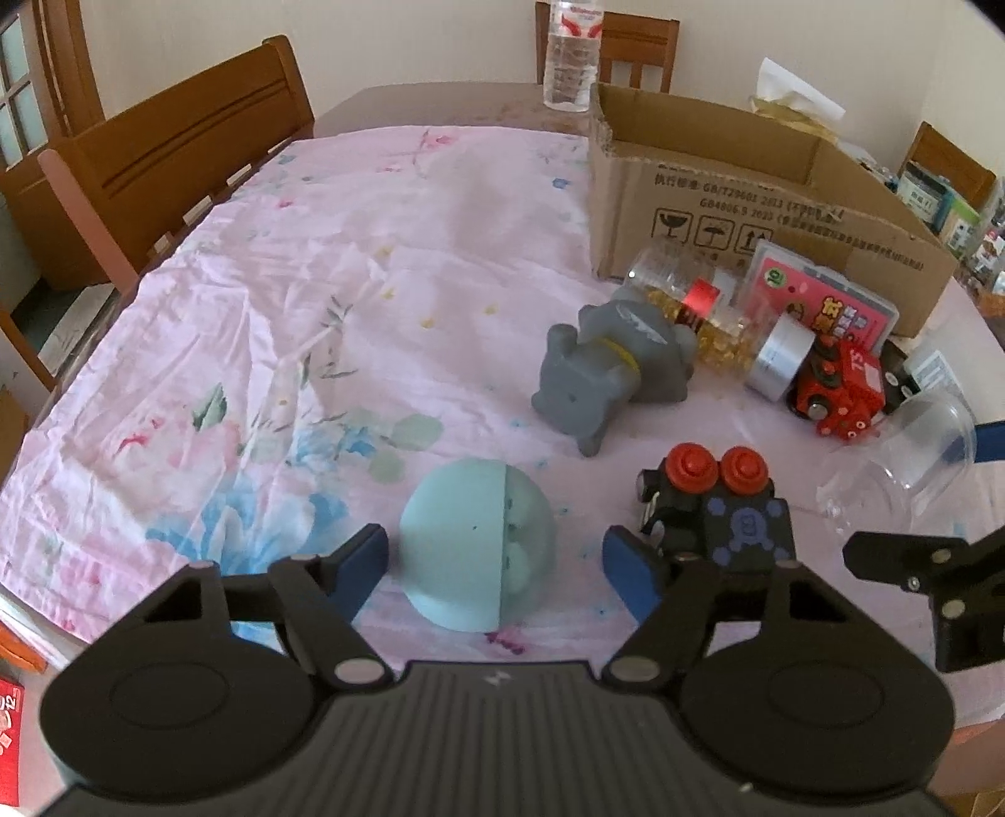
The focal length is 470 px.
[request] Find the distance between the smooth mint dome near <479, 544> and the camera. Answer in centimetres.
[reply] 13.8cm
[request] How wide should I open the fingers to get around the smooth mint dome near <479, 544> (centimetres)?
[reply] 5.0cm
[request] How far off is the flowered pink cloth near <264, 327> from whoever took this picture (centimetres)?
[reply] 22.2cm
